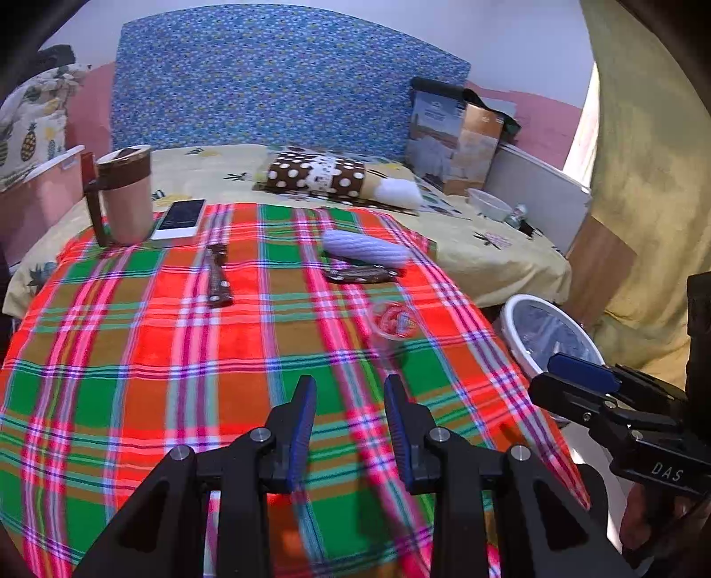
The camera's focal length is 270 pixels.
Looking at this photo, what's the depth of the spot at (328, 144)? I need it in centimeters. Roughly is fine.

125 centimeters

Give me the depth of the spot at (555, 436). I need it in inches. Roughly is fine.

8 inches

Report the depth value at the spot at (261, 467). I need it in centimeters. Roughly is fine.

7 centimeters

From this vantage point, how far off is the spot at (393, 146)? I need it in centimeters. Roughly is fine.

135 centimeters

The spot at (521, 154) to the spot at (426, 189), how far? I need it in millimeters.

575 millimeters

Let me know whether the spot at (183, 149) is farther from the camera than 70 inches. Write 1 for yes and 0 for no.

0

